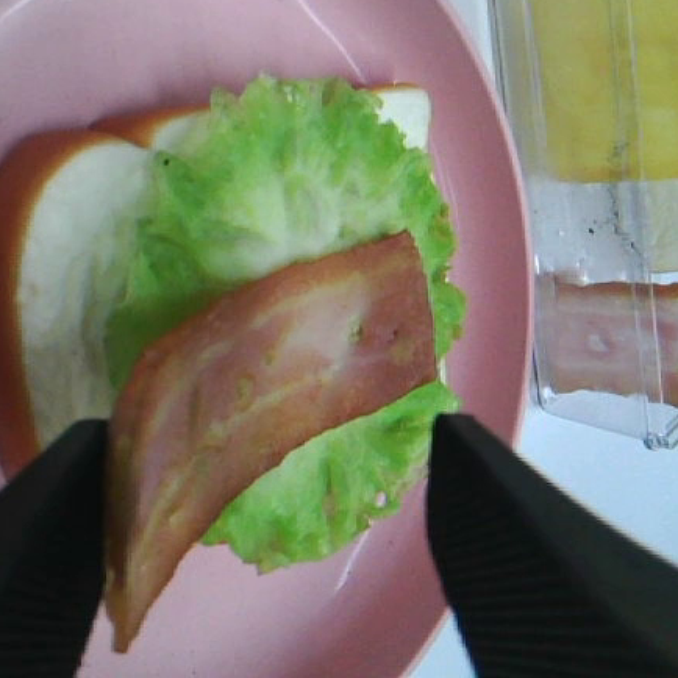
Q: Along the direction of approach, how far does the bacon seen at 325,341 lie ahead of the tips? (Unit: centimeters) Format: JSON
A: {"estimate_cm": 6.5}
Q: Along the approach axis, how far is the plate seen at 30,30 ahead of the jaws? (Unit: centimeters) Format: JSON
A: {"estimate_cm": 6.4}
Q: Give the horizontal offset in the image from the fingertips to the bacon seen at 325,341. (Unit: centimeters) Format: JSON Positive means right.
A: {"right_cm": 1.5}
